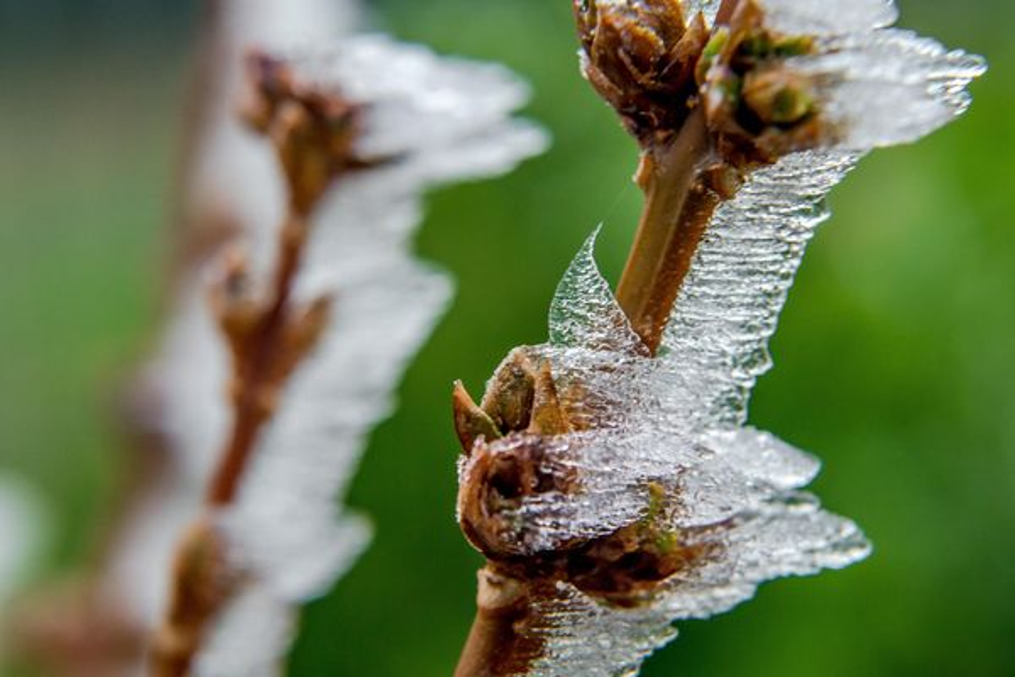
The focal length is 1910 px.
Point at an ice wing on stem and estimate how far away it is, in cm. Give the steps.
Position in the image: (746, 280)
Endpoints: (696, 415), (804, 154)
Apparent size = √((804 - 696)² + (415 - 154)²) = 282 px
Physical size ≈ 1.9 cm
Depth = focal length × physical size / apparent size = 1910 × 1.9 / 282 = 12.9 cm
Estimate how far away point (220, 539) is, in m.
0.166
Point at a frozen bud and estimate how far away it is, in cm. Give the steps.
Position in the image: (301, 127)
Endpoints: (259, 53), (332, 178)
Apparent size = √((332 - 259)² + (178 - 53)²) = 145 px
Physical size ≈ 1.2 cm
Depth = focal length × physical size / apparent size = 1910 × 1.2 / 145 = 15.8 cm
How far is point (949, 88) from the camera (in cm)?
11.8
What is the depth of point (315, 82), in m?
0.164
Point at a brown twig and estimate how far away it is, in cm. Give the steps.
Position in the image: (257, 369)
Endpoints: (220, 505), (301, 217)
Apparent size = √((301 - 220)² + (505 - 217)²) = 299 px
Physical size ≈ 2.6 cm
Depth = focal length × physical size / apparent size = 1910 × 2.6 / 299 = 16.6 cm
